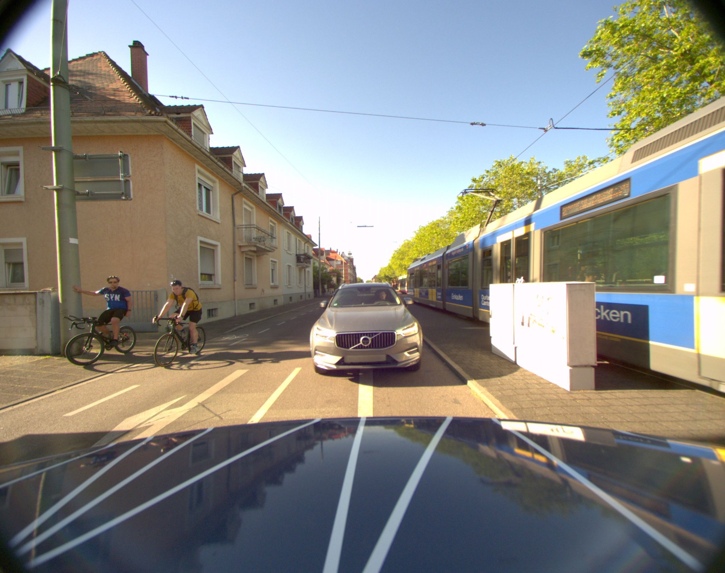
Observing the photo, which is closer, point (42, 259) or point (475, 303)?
point (475, 303)

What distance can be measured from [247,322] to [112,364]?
260 inches

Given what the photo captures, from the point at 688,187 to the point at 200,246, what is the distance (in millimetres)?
13990

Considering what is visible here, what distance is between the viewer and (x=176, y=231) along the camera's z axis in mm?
9872

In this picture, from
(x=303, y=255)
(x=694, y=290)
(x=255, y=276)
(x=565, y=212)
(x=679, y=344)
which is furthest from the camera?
(x=303, y=255)

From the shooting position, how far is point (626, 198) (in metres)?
3.47

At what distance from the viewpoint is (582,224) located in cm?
418

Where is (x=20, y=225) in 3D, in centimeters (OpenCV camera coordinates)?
(-1239, -231, 919)

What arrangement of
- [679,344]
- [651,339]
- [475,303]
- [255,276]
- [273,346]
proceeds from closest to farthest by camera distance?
[679,344]
[651,339]
[273,346]
[475,303]
[255,276]

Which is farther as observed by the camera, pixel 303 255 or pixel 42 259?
pixel 303 255

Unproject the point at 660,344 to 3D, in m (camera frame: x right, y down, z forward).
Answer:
(3.57, 0.66, 3.06)

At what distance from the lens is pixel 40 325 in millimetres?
5763

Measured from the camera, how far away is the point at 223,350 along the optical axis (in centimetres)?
724

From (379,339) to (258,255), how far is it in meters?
15.2

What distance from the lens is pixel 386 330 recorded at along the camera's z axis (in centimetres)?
405

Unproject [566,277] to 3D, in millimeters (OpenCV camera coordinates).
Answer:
(5175, -313, 6510)

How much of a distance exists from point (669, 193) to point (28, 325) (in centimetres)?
1167

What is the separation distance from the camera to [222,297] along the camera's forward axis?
12841mm

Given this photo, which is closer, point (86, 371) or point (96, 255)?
point (86, 371)

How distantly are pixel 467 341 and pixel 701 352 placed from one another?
14.4 feet

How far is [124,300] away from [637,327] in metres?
9.93

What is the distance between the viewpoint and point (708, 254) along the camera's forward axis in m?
3.02

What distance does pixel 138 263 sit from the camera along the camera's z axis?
30.2 feet
